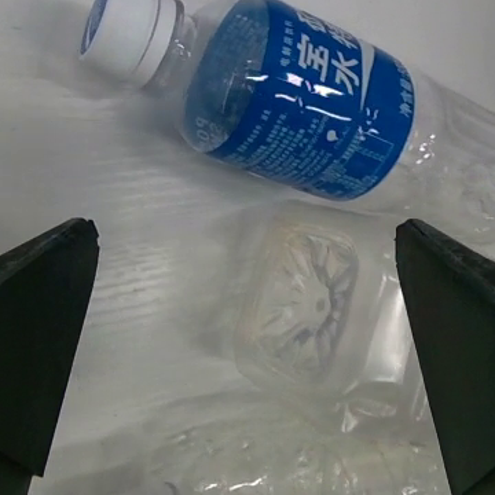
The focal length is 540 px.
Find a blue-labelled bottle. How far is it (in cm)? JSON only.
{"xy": [289, 99], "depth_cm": 17.1}
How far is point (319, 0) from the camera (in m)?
0.245
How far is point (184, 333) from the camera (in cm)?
22.3
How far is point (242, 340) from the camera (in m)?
0.231
